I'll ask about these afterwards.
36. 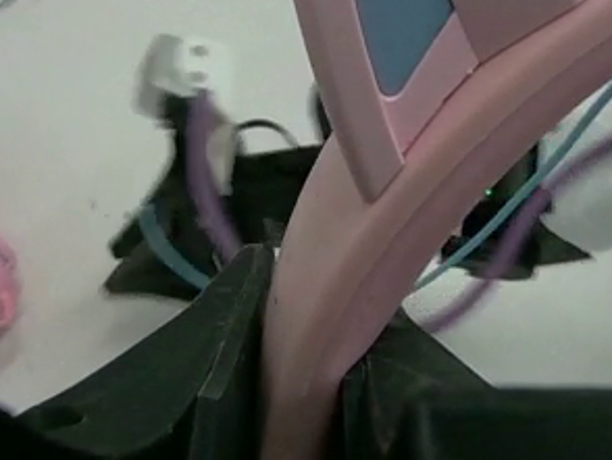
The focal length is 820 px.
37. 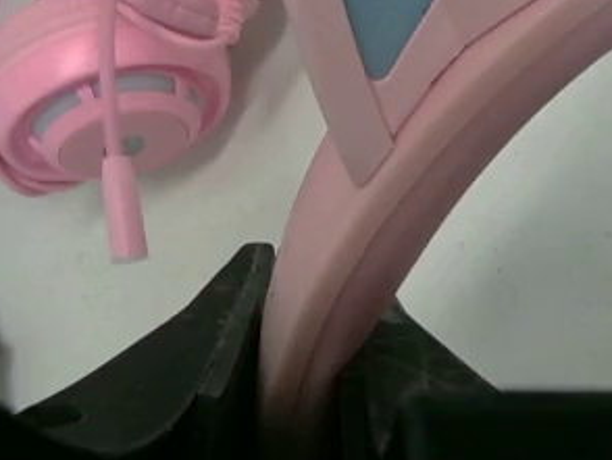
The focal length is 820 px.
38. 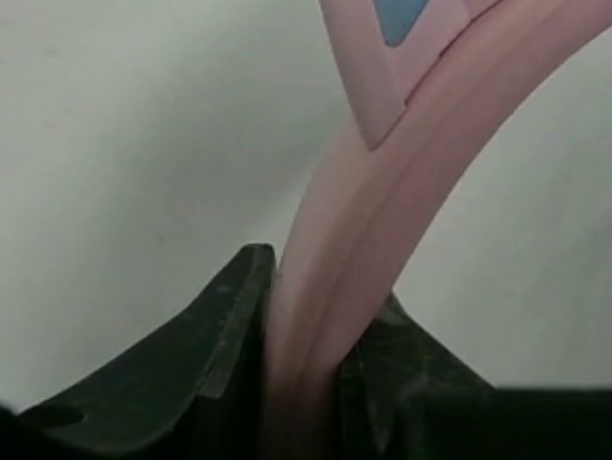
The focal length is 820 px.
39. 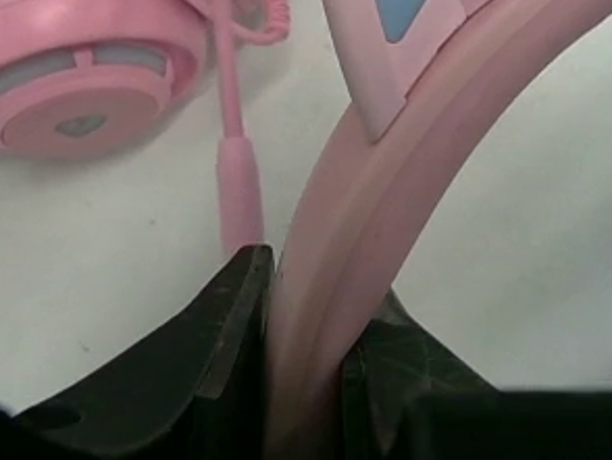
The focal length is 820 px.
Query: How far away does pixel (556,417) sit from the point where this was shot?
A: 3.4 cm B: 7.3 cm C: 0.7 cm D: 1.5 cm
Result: A
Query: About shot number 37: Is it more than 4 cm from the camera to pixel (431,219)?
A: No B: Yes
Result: B
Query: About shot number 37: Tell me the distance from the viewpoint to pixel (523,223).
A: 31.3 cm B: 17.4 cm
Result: A
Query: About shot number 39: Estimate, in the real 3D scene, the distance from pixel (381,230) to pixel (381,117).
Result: 1.2 cm
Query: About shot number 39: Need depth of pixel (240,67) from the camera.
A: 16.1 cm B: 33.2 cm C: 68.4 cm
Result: B
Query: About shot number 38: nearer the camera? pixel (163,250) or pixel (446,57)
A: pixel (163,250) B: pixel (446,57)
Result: B
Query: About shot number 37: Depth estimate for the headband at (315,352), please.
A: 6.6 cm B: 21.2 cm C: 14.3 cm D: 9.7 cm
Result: D
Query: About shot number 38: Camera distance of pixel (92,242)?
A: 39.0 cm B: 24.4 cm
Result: B
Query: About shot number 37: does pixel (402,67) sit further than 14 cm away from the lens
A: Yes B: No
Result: B
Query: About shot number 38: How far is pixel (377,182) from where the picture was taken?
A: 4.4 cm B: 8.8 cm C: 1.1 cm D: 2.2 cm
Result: B
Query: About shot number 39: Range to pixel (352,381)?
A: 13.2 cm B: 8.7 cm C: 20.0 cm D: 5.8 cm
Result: B
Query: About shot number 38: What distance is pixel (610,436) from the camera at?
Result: 3.3 cm
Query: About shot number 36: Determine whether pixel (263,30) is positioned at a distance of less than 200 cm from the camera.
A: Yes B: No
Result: A
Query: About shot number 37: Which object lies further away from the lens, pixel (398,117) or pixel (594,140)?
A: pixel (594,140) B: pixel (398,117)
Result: A
